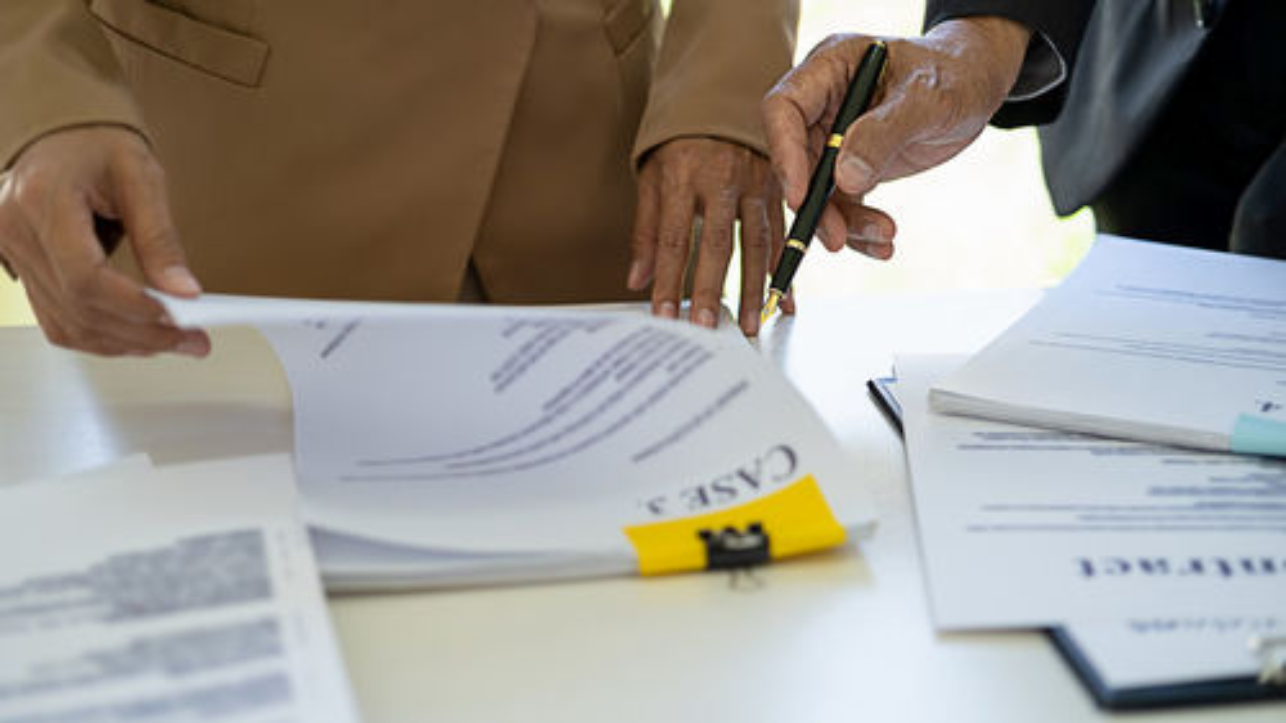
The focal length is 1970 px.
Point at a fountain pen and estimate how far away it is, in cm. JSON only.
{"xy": [826, 173], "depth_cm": 85.0}
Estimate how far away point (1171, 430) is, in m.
0.740
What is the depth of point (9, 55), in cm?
79.2
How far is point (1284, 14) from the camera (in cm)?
99.0
